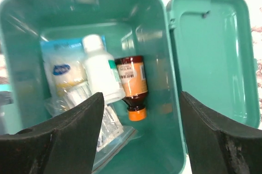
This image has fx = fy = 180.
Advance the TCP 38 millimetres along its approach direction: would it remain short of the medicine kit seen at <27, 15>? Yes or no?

yes

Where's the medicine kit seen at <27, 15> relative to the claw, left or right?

left

